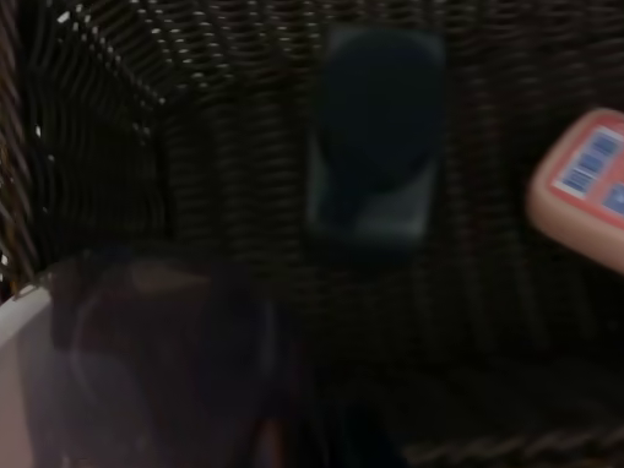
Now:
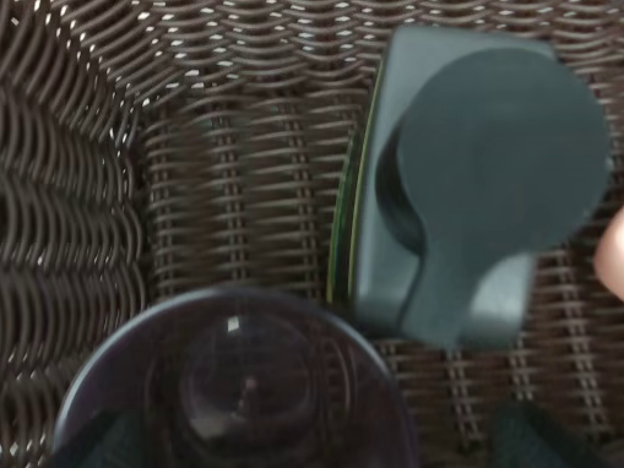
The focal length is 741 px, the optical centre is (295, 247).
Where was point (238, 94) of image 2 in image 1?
[235, 90]
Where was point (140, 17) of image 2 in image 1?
[153, 32]
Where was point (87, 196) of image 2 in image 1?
[120, 176]
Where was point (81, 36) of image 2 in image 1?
[109, 49]
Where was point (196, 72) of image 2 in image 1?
[200, 74]
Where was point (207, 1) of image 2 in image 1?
[204, 17]
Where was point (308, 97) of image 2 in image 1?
[292, 89]
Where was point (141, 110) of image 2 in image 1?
[159, 108]
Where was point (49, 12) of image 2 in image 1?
[84, 32]
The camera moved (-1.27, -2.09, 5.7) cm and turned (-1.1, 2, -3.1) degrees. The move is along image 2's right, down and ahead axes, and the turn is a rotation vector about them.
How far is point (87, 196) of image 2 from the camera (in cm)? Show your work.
In image 1: (120, 176)
Lens distortion: small
Without the rotation = (120, 176) rotated by (1.1, -2, 3.1) degrees = (97, 151)
Parallax in y = 151 − 196 = -45 px
Pixels from centre = 151 − 247 = -96 px
Depth = (focal length × move down − pixels from centre × move ahead) / parallax = (741 × (-2.09) − (-96) × 5.7) / (-45) = (-1548.69 − (-547.2)) / (-45) = -1001.49 / (-45) = 22.3 cm
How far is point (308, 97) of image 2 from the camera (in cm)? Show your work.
In image 1: (292, 89)
Lens distortion: small
Without the rotation = (292, 89) rotated by (1.1, -2, 3.1) degrees = (275, 73)
Parallax in x = 275 − 308 = -33 px
Pixels from centre = 275 − 295 = -20 px
Depth = (focal length × move right − pixels from centre × move ahead) / parallax = (741 × (-1.27) − (-20) × 5.7) / (-33) = (-941.07 − (-114)) / (-33) = -827.07 / (-33) = 25.1 cm
